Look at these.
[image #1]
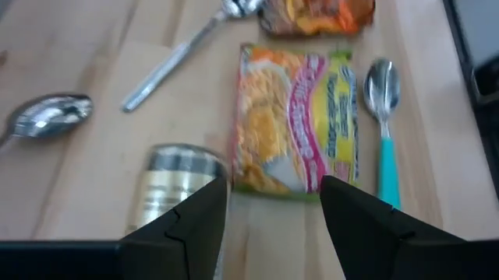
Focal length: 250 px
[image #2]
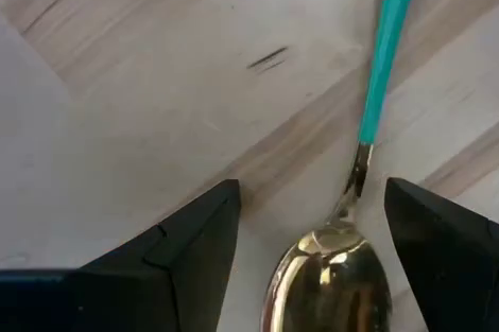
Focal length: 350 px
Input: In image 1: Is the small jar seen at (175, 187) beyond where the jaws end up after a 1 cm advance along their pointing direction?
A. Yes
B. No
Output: A
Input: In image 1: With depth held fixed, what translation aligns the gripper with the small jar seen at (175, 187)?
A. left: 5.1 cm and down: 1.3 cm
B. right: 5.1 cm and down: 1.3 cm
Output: A
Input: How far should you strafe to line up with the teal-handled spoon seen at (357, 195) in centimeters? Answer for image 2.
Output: right: 1.3 cm
